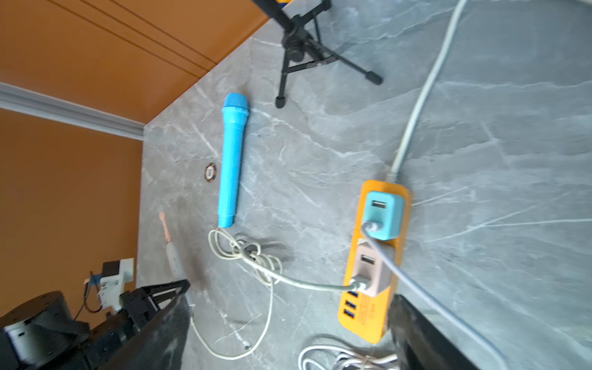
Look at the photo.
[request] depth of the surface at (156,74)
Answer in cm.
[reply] Approximately 57.7 cm.
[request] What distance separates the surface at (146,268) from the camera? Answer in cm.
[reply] Approximately 63.5 cm.
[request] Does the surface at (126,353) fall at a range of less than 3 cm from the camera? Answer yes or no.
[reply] No.
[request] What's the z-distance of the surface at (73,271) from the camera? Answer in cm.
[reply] Approximately 60.2 cm.
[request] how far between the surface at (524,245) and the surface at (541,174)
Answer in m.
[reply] Approximately 0.061 m.
